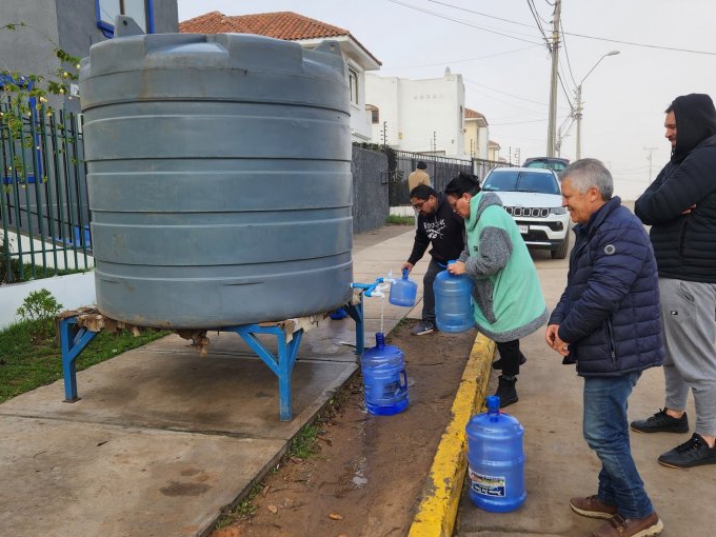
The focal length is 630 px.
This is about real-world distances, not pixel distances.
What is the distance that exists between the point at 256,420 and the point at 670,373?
2.50 metres

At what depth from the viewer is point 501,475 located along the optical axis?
117 inches

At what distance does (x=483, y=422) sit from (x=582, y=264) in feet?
2.94

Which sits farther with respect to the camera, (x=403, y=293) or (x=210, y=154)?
(x=403, y=293)

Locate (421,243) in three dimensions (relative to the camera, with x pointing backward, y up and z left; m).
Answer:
(-6.00, 0.24, -0.61)

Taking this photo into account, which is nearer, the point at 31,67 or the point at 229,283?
the point at 229,283

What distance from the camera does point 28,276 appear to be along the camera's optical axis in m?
6.52

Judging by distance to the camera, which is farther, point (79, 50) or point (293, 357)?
point (79, 50)

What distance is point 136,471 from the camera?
3.17 metres

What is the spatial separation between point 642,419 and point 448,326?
139cm

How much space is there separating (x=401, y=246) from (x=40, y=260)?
8.16 metres

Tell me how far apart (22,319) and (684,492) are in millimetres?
5646

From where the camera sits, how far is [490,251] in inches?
153

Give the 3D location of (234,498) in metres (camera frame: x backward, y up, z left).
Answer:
(-2.88, -1.06, 0.57)

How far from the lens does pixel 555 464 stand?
3492 millimetres

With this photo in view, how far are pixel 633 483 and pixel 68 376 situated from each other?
3444mm

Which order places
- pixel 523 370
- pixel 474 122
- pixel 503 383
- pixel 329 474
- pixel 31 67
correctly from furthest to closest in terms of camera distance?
pixel 474 122 > pixel 31 67 > pixel 523 370 > pixel 503 383 > pixel 329 474

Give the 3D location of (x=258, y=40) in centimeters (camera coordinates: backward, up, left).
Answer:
(-348, 127, 55)

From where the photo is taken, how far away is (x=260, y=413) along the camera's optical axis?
3947 mm

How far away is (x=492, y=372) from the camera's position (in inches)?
210

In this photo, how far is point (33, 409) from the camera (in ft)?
13.4

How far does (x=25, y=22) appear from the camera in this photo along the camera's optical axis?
403 inches

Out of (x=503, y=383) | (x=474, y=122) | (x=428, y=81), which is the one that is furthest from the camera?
(x=474, y=122)
